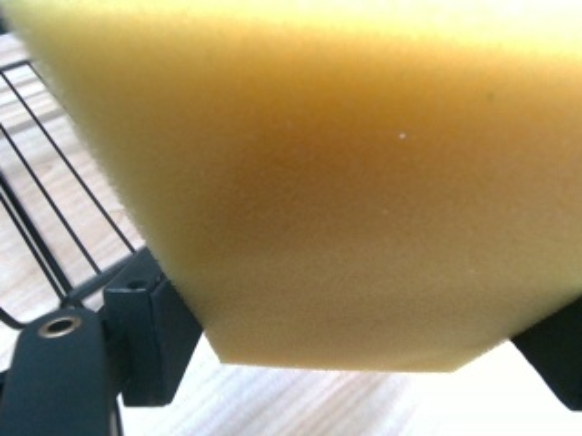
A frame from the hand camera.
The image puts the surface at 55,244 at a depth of 23.4 cm.
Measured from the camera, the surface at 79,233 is 24.0 cm away.
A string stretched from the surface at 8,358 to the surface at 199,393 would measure 9.4 cm.
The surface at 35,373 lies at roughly 5.6 cm from the camera.
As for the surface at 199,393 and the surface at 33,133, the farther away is the surface at 33,133.
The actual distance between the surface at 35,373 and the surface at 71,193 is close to 22.9 cm.
